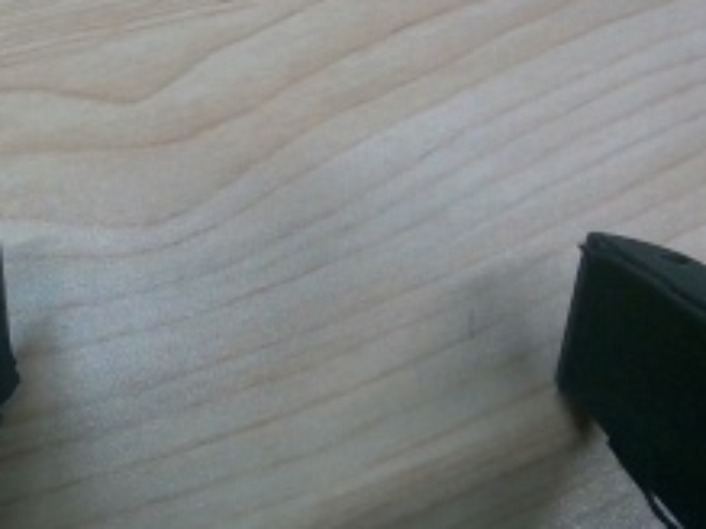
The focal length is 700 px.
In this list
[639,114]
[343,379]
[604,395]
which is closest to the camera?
[604,395]

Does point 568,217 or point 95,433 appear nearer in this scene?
point 95,433

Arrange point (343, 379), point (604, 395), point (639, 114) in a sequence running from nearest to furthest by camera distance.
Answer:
point (604, 395) < point (343, 379) < point (639, 114)

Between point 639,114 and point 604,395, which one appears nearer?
point 604,395

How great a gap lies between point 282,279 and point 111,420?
4.0 centimetres

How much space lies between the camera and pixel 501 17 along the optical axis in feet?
0.532

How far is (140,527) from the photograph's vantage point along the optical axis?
0.359ft

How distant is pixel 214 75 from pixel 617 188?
85mm

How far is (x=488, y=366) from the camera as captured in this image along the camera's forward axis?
13.3 centimetres

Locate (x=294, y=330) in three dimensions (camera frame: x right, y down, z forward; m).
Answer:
(-0.011, 0.012, 0.127)

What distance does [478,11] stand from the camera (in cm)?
16.2

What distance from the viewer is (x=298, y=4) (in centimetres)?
15.2

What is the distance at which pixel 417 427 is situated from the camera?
0.126 m

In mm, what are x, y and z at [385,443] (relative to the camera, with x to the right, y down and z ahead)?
(5, 31, 124)

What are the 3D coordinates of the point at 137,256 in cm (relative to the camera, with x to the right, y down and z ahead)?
(-4.0, -0.1, 12.5)

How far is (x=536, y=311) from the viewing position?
0.140 meters

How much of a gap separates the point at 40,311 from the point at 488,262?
8.4 centimetres

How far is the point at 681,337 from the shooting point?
8.6 centimetres

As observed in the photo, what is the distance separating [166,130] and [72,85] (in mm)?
22

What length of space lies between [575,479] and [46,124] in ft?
0.383

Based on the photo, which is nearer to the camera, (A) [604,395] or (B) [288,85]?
(A) [604,395]

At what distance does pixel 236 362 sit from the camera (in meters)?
0.123

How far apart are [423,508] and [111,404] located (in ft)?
0.182
